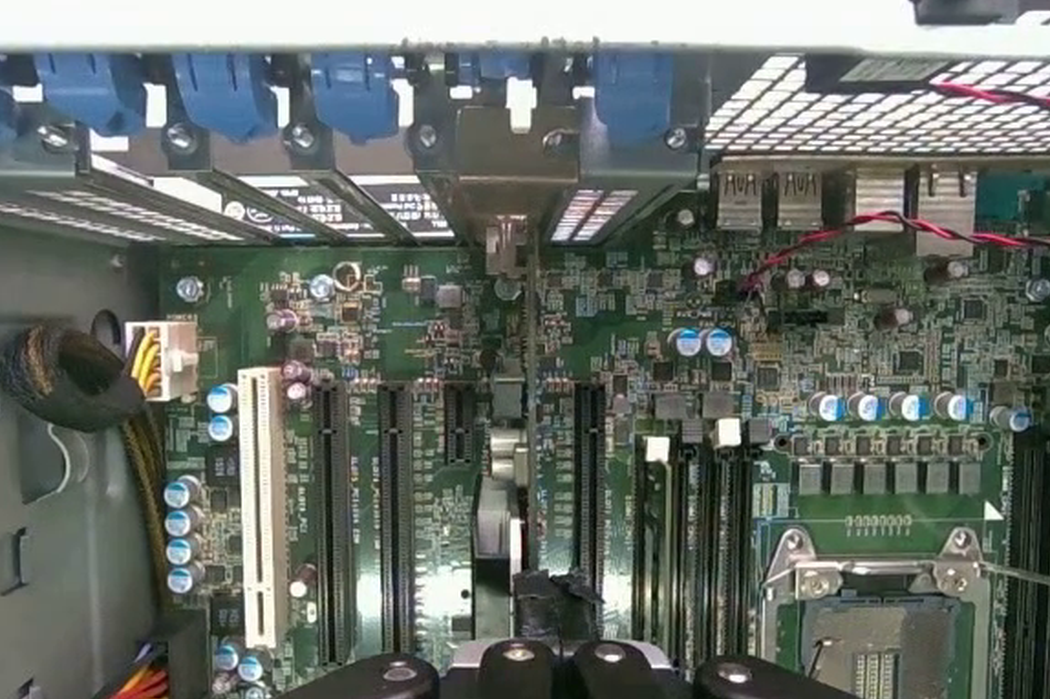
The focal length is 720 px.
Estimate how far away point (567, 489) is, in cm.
23.0
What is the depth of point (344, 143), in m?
0.118
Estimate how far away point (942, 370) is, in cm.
23.0
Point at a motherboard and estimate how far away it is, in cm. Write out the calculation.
Position in the image: (765, 471)
Endpoints: (167, 445), (1011, 475)
Span in the image = √((1011 - 167)² + (475 - 445)²) = 845 px
Physical span ≈ 27.3 cm
Distance from the camera = focal length × physical span / span in the image = 720 × 27.3 / 845 = 23.3 cm
